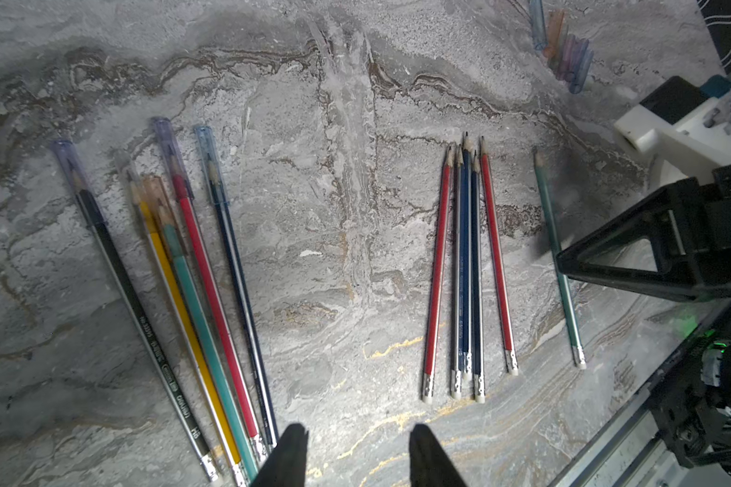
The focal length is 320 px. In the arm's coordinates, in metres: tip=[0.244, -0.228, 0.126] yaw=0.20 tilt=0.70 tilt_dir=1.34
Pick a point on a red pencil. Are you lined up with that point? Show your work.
Red pencil: at (485, 159)
Spot straight below the gripper: (301, 379)
Error right in the image ≈ 0.144 m
Error up in the image ≈ 0.157 m
Image right, in the arm's axes = (cos(yaw), sin(yaw)) = (cos(0.20), sin(0.20)) = (0.980, 0.199)
Image up, in the arm's axes = (-sin(yaw), cos(yaw)) = (-0.199, 0.980)
Move = error right × image right + error up × image up = 0.144 × (0.980, 0.199) + 0.157 × (-0.199, 0.980) = (0.110, 0.183) m
Goal = tip + move = (0.244, -0.228) + (0.110, 0.183) = (0.354, -0.045) m
Distance to move = √(0.110² + 0.183²) = 0.214 m
Lined up (within 0.02 m)? 0.214 ≥ 0.02, so no
